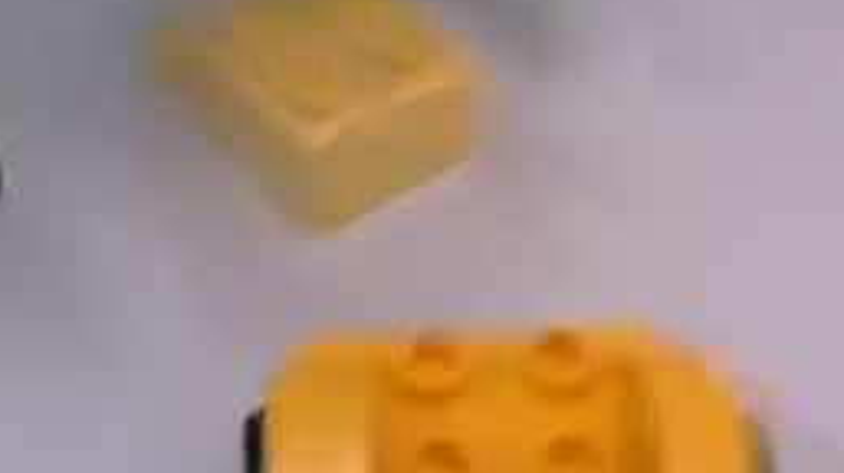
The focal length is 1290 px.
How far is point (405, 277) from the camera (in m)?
0.194
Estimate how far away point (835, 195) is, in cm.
21.3
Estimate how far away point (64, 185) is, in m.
0.199
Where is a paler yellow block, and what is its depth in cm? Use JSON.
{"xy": [310, 70], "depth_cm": 18.7}
